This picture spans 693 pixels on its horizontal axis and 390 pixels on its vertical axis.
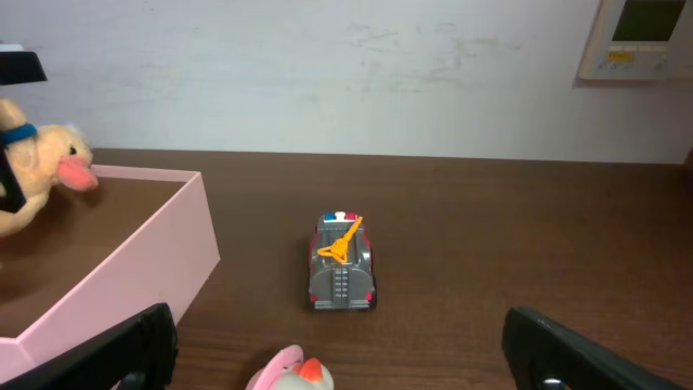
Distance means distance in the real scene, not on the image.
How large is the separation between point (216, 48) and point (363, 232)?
414 millimetres

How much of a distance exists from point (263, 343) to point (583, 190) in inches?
19.60

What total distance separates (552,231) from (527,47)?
0.283m

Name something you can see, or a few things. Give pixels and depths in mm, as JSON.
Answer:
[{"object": "box", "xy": [129, 283], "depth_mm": 236}]

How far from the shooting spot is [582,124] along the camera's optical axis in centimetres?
57.6

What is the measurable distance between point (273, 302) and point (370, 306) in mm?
90

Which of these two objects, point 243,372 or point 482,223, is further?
point 482,223

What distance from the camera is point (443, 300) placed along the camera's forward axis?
32.5 cm

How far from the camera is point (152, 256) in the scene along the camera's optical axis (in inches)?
10.12

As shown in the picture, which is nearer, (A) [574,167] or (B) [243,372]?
(B) [243,372]

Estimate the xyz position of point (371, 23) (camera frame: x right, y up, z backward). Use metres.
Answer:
(0.042, 0.252, -0.519)

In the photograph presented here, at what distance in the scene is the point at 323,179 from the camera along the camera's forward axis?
1.773ft

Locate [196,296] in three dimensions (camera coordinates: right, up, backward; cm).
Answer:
(-13.7, -9.6, -32.7)

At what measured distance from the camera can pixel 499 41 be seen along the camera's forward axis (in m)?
0.520

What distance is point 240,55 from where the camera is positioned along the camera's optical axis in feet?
1.810

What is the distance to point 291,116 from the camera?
59.7 centimetres

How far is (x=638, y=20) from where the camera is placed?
48.7cm

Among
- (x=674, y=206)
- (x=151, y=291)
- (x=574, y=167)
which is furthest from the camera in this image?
(x=574, y=167)
